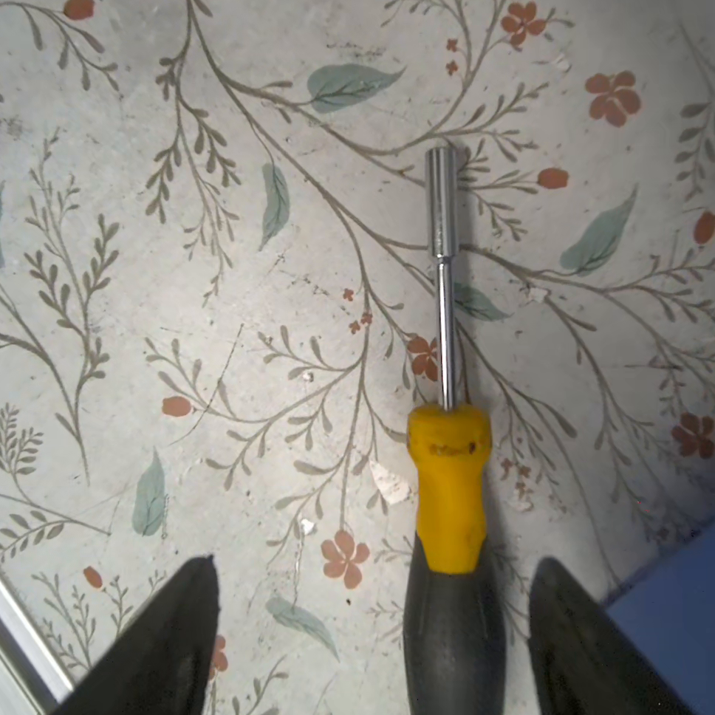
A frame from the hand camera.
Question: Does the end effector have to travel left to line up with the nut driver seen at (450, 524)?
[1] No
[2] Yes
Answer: [1]

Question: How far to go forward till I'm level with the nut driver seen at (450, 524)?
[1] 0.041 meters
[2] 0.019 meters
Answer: [1]

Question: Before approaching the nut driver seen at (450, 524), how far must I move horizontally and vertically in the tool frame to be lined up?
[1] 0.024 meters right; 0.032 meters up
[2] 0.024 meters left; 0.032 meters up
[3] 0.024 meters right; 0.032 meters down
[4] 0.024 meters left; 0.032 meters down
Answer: [3]

